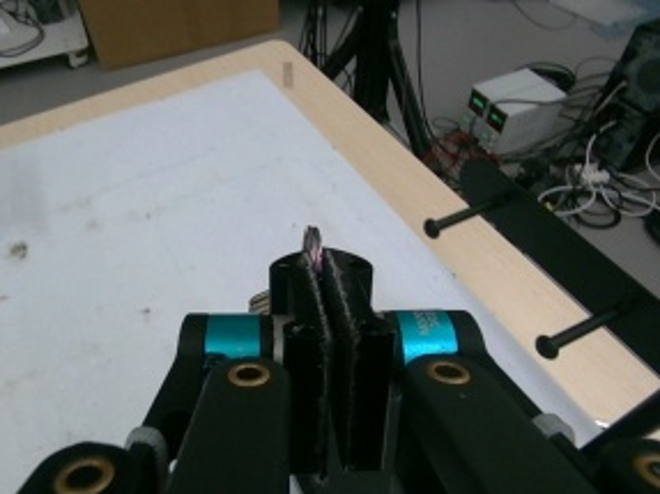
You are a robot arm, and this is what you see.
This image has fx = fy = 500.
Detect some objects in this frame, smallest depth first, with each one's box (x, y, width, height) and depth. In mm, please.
- white power adapter box: [460, 69, 106, 85], 1412 mm
- black tripod: [320, 0, 110, 159], 1429 mm

